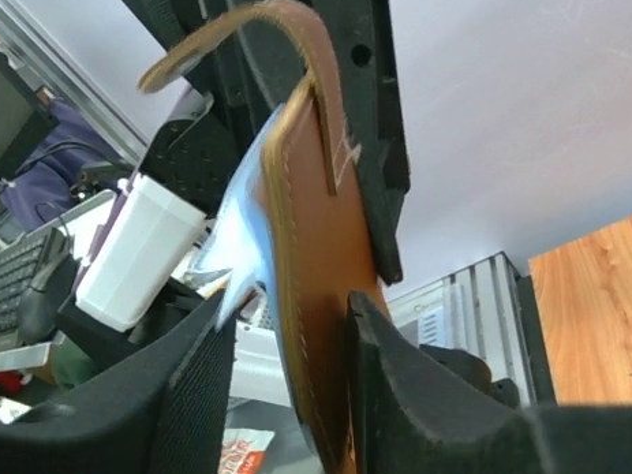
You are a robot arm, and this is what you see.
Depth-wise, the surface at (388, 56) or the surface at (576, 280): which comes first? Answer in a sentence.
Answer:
In this photo, of the surface at (388, 56) and the surface at (576, 280), the one closer to the camera is the surface at (388, 56).
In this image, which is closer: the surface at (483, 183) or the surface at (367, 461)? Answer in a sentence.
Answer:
Of the surface at (483, 183) and the surface at (367, 461), the one in front from the camera's view is the surface at (367, 461).
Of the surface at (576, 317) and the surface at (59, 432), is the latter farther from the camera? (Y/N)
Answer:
N
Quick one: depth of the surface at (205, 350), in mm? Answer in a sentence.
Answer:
The camera sees the surface at (205, 350) at a depth of 110 mm.
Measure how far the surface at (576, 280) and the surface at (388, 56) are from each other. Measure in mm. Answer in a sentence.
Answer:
Going straight from the surface at (576, 280) to the surface at (388, 56) covers 511 mm.
